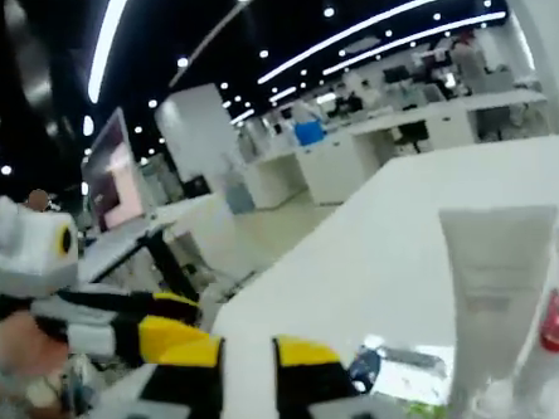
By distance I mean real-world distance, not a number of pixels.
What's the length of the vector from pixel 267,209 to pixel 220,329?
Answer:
About 3.410 m, straight-line.
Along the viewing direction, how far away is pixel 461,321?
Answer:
0.104 m, roughly.
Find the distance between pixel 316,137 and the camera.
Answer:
That's 2.866 m.
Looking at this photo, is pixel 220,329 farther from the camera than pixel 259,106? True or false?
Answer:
False
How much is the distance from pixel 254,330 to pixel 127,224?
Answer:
Roughly 0.357 m in a straight line.
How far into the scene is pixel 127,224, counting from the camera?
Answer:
Pixel 127,224 sits about 0.503 m away.
